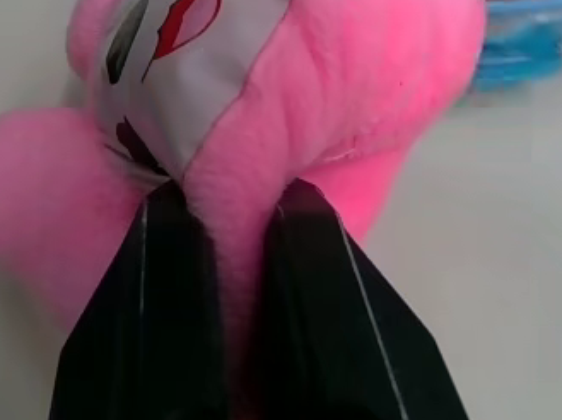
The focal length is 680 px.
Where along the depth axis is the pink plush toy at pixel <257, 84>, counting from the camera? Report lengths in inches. It's about 3.0in away.
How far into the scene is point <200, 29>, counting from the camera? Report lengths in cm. Estimated at 8.1cm.
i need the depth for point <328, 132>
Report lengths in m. Point <328, 132> sits about 0.084m away.
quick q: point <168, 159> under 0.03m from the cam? No
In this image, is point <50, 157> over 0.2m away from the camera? No
